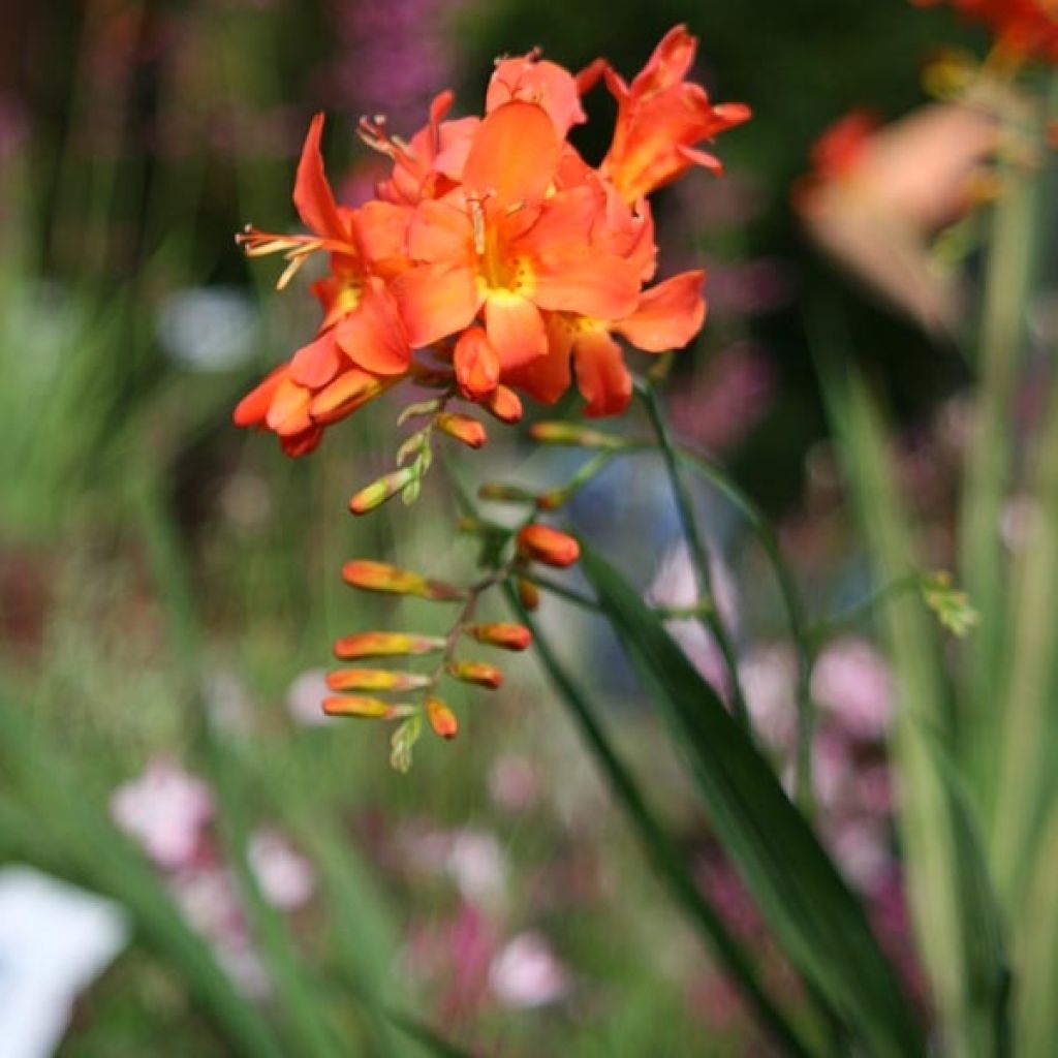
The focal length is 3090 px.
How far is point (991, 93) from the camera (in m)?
0.947
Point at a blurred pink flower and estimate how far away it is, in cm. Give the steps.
Pixel: (686, 595)
Endpoints: (676, 545), (722, 696)
Size in pixels = sqrt((722 - 676)**2 + (696 - 545)**2) = 158 px
True size ~ 6.9 cm
Distance from the camera = focal length * true size / size in pixels = 3090 * 6.9 / 158 = 134.9 cm
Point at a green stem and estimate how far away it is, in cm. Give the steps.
Pixel: (995, 452)
Endpoints: (984, 806), (1016, 124)
Size in pixels = sqrt((1016 - 984)**2 + (806 - 124)**2) = 683 px
True size ~ 24.6 cm
Distance from the camera = focal length * true size / size in pixels = 3090 * 24.6 / 683 = 111.3 cm
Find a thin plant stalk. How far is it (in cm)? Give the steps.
Pixel: (696, 550)
Endpoints: (649, 382), (747, 728)
Size in pixels = sqrt((747 - 649)**2 + (728 - 382)**2) = 360 px
True size ~ 8.8 cm
Distance from the camera = focal length * true size / size in pixels = 3090 * 8.8 / 360 = 75.5 cm
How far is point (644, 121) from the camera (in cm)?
72.0
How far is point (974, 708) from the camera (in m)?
1.040
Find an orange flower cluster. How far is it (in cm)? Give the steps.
Pixel: (497, 251)
Endpoints: (235, 411), (743, 106)
Size in pixels = sqrt((743 - 235)**2 + (411 - 106)**2) = 593 px
True size ~ 13.4 cm
Distance from the camera = focal length * true size / size in pixels = 3090 * 13.4 / 593 = 69.8 cm
